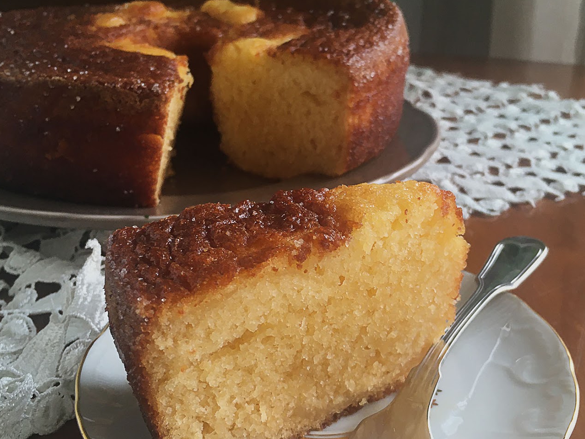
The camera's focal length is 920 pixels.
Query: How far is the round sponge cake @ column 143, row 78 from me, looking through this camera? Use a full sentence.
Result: From where the picture was taken, the round sponge cake @ column 143, row 78 is about 39.2 centimeters away.
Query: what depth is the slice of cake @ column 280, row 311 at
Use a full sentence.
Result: From the lens, the slice of cake @ column 280, row 311 is about 26.9 centimeters away.
